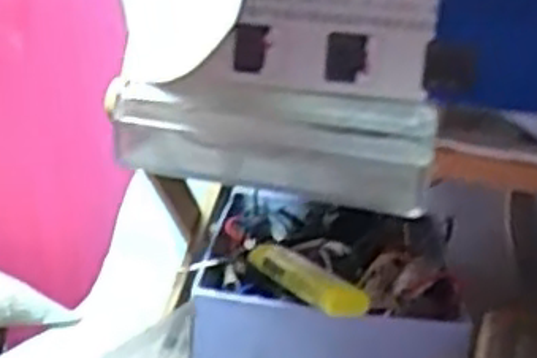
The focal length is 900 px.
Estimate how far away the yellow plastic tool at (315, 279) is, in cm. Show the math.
Opposite edges: (249, 247), (365, 314)
Physical span across the line of sight ≈ 6.7 cm
Apparent span = √((365 - 249)² + (314 - 247)²) = 134 px
Depth = focal length × physical span / apparent span = 900 × 6.7 / 134 = 45.0 cm
